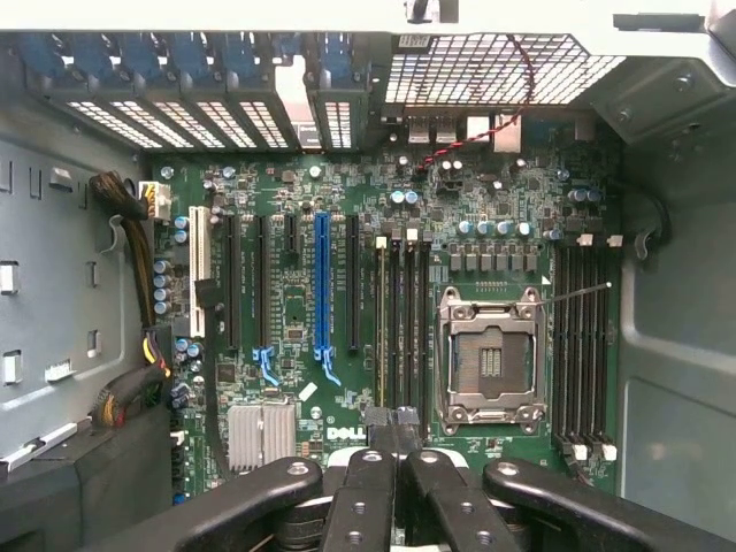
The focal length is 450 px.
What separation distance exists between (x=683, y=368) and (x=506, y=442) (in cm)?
12.1

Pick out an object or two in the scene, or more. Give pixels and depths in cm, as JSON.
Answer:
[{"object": "socket", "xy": [491, 362], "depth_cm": 31.4}]

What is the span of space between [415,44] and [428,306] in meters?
0.177

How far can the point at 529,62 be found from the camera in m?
0.201

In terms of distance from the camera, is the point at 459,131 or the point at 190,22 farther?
the point at 459,131

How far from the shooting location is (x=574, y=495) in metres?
0.091

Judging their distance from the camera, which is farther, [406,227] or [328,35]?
[406,227]

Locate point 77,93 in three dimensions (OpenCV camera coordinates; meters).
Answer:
(-0.131, -0.085, 0.202)

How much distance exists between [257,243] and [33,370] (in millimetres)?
142

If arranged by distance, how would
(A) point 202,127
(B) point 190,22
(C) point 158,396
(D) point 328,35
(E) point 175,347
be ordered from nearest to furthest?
(B) point 190,22, (D) point 328,35, (A) point 202,127, (C) point 158,396, (E) point 175,347

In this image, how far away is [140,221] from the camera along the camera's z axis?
0.289m

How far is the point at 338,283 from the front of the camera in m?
0.313

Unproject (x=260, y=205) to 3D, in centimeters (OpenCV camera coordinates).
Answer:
(-7.3, -5.2, 31.0)

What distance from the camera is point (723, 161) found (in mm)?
230

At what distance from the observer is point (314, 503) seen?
0.308 feet

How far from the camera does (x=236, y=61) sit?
0.193 meters

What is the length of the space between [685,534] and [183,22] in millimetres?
197

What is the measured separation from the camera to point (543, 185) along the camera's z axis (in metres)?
0.314
